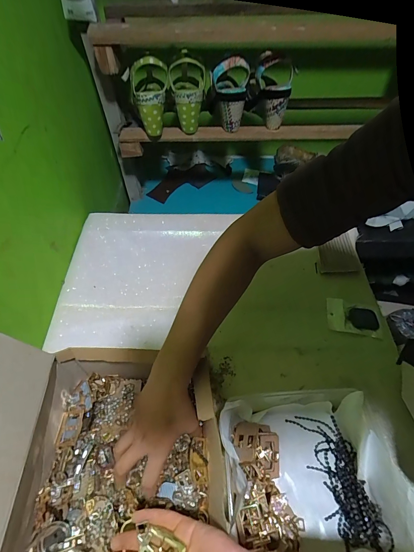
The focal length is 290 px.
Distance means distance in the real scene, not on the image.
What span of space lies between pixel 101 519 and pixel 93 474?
2.08 inches

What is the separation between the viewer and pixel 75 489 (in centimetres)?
35.9

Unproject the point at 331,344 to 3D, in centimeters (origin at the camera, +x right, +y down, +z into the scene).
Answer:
(21.5, 11.8, 50.0)

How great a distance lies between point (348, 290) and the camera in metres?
0.561

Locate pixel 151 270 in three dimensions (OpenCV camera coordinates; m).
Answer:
(-0.113, -0.012, 0.588)

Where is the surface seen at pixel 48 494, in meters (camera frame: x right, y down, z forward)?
(-0.197, 0.272, 0.359)

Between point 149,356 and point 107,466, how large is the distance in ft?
0.496

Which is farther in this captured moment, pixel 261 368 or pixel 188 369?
pixel 261 368

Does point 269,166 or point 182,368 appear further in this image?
point 269,166

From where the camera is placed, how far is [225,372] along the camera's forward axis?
1.553 feet

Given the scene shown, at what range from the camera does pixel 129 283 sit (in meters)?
0.567

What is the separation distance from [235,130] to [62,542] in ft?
2.437

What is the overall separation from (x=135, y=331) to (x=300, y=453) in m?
0.319

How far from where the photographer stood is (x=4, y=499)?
284 mm

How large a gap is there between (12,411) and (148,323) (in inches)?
9.66

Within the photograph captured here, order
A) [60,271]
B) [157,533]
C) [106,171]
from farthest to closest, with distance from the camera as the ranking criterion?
1. [106,171]
2. [60,271]
3. [157,533]

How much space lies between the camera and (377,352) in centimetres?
49.1

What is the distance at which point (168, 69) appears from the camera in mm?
591

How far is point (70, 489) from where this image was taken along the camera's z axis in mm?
359

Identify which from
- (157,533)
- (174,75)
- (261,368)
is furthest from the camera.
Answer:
(174,75)

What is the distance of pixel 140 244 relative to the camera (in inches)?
24.17

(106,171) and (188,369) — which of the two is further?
(106,171)

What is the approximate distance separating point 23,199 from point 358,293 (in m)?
0.629
